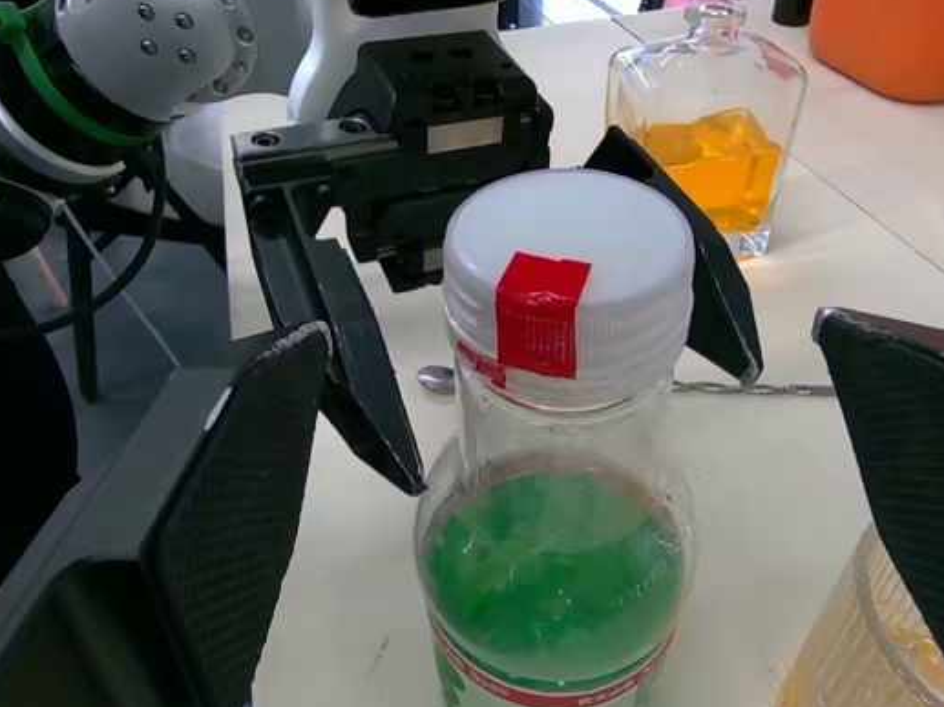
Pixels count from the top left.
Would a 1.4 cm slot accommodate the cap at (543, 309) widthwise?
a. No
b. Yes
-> a
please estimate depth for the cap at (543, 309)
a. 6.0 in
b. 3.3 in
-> b
